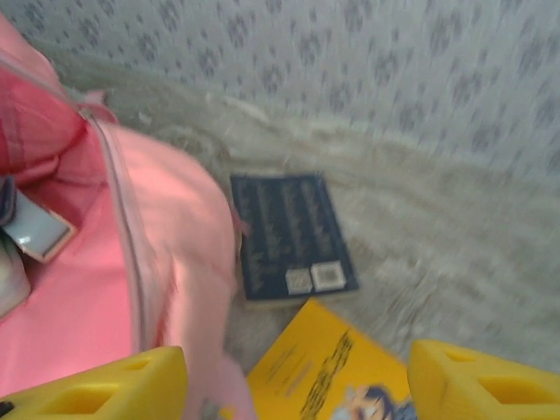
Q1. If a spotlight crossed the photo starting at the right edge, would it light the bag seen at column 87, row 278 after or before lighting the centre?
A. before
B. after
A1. B.

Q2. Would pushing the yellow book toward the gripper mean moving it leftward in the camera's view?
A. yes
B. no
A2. A.

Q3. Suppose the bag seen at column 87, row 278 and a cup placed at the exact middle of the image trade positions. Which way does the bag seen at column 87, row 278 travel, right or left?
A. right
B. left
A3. A.

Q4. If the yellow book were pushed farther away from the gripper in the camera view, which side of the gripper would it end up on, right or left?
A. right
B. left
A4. A.

